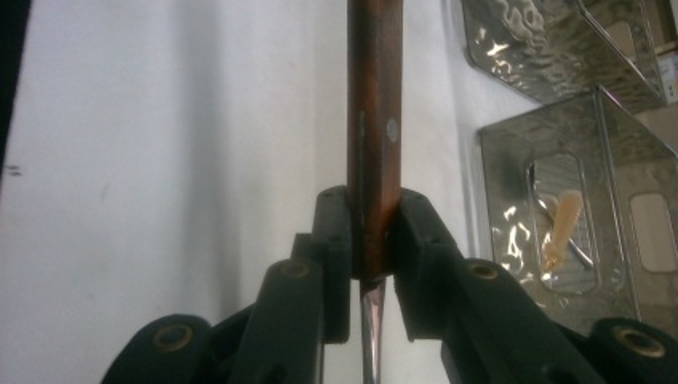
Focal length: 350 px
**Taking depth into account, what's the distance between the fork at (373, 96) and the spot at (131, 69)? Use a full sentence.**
The real-world distance between the fork at (373, 96) and the spot at (131, 69) is approximately 3.5 inches.

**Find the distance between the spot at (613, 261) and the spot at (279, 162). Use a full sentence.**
Measured point to point, the spot at (613, 261) and the spot at (279, 162) are 7.1 inches apart.

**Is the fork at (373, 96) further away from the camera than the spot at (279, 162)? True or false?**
false

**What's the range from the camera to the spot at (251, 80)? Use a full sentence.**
Looking through the camera, the spot at (251, 80) is about 5.6 inches away.

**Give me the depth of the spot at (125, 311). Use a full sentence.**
The distance between the camera and the spot at (125, 311) comes out to 4.1 inches.

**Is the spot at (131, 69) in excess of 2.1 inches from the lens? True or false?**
true

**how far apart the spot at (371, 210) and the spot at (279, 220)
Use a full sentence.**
Between the spot at (371, 210) and the spot at (279, 220), the distance is 2.7 inches.

